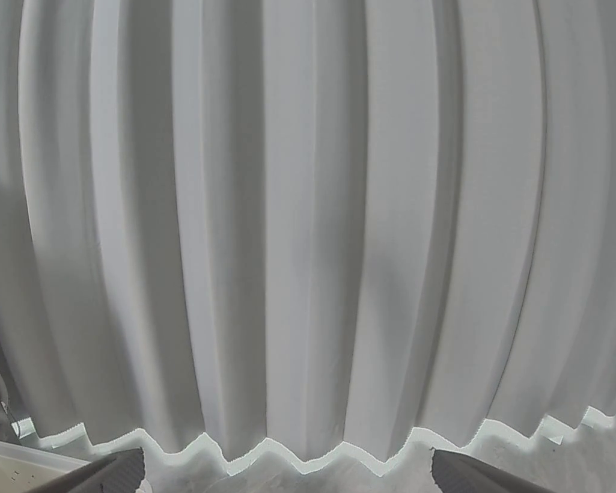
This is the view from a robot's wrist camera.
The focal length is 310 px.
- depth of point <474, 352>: 681 mm
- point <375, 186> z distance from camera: 628 mm
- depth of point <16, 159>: 579 mm
